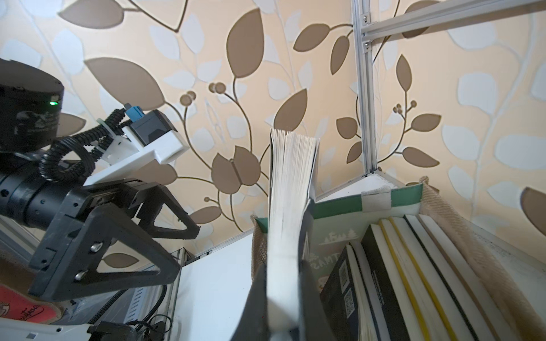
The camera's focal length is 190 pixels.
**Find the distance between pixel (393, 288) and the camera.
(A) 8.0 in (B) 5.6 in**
(A)

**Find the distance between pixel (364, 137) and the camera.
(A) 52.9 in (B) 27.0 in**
(B)

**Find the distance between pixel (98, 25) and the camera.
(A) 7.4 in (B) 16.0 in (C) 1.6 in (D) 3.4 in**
(B)

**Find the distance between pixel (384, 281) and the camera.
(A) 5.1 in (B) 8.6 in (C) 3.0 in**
(B)

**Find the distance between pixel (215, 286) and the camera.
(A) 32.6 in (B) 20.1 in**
(B)

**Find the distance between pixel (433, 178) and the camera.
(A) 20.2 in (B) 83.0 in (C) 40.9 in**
(A)

